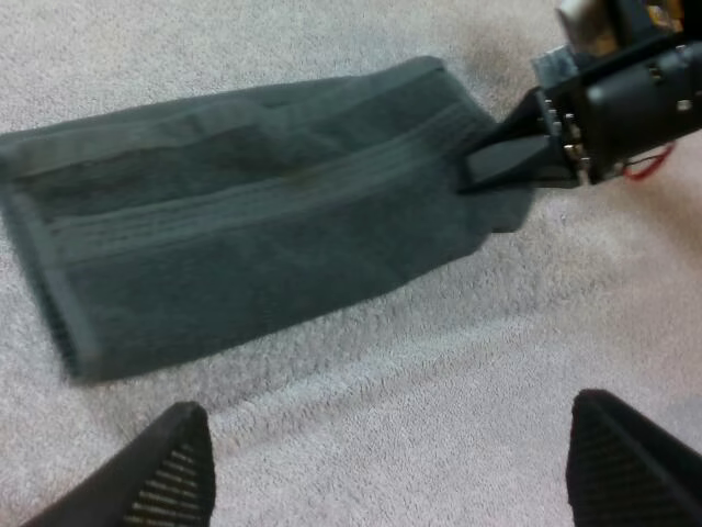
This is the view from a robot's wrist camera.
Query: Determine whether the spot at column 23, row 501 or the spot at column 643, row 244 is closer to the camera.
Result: The spot at column 23, row 501
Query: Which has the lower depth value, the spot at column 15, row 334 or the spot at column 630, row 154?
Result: The spot at column 15, row 334
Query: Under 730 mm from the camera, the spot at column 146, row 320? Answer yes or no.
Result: Yes
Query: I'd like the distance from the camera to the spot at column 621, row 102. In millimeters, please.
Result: 364 mm
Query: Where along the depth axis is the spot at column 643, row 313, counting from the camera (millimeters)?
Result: 486 mm
